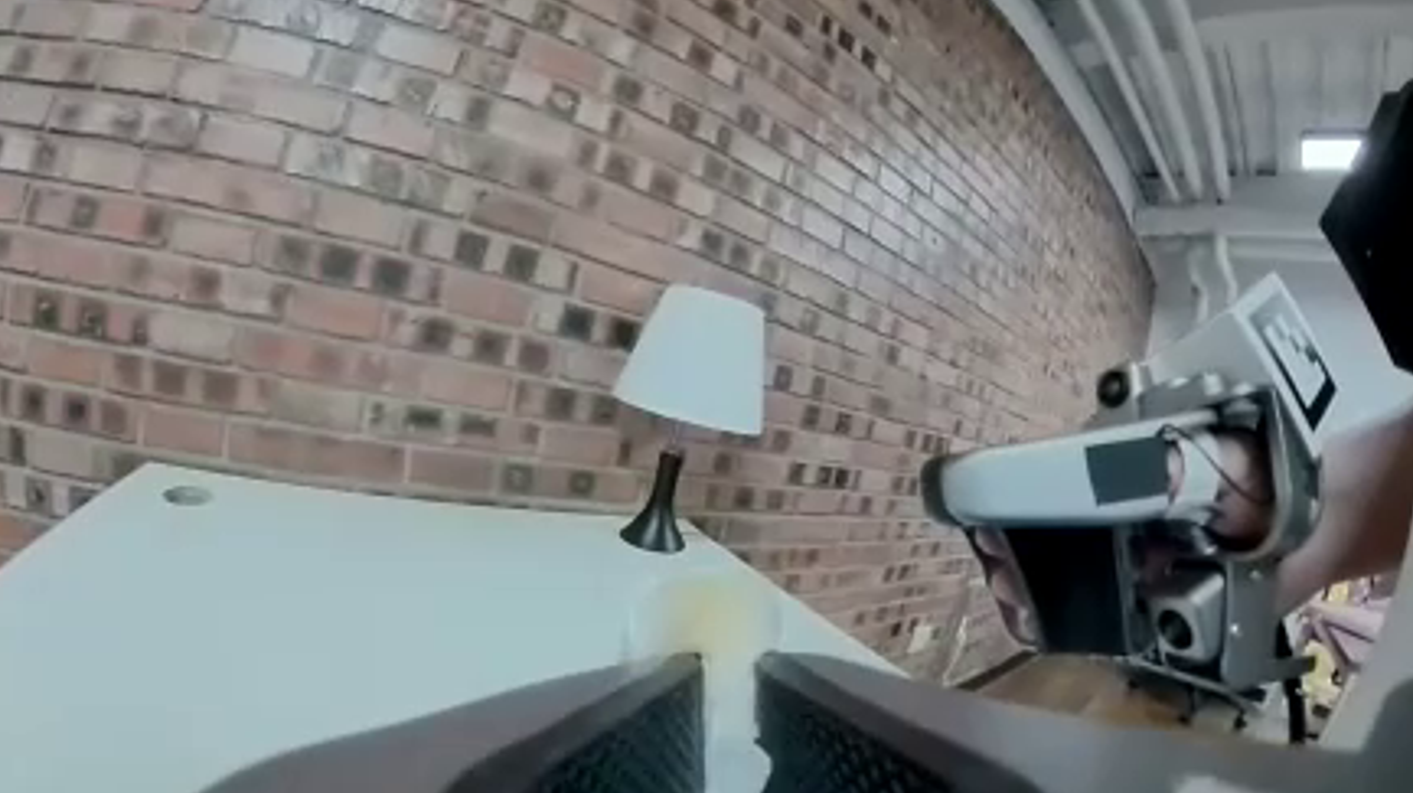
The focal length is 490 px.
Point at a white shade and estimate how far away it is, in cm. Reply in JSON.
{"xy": [699, 367], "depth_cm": 61.9}
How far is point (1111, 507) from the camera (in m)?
0.133
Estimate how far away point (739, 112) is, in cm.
79.4
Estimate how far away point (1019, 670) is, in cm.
195.9
